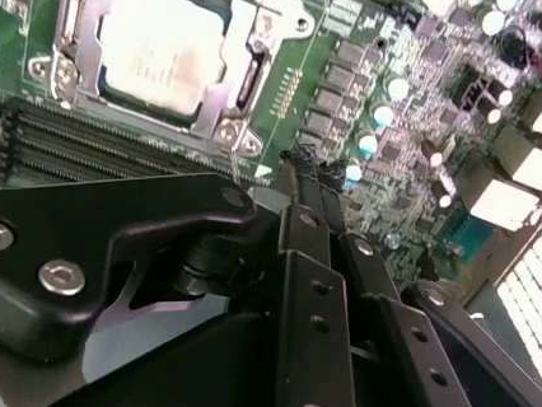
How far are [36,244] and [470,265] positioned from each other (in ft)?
0.682

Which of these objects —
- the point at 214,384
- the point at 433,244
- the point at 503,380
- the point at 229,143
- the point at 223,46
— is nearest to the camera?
the point at 214,384

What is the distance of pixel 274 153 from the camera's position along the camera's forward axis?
226 mm

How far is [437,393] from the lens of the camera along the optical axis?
77 mm

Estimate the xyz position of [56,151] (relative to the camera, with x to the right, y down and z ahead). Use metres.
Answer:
(-0.096, -0.023, 0.226)

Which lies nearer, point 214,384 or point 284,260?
point 214,384

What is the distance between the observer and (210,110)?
209mm

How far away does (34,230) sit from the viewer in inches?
2.99

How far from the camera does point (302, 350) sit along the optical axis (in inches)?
2.89

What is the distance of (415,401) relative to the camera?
0.247 feet

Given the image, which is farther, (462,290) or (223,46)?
(462,290)

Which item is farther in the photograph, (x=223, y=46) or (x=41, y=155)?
(x=41, y=155)

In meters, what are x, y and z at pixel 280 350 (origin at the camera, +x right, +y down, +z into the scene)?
(0.001, 0.021, 0.073)

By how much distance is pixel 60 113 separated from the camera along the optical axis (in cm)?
21.7

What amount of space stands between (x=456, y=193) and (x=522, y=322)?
64mm

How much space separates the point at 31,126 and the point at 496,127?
0.659 ft

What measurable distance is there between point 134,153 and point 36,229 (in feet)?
0.504

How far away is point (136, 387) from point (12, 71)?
7.42 inches

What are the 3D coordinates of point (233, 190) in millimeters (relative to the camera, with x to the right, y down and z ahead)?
(-9, -3, 116)

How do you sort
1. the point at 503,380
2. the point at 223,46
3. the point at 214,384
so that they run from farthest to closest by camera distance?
1. the point at 223,46
2. the point at 503,380
3. the point at 214,384

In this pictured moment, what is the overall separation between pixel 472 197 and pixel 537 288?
0.140 feet

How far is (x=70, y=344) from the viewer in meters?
0.070

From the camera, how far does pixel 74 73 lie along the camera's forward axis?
204 millimetres
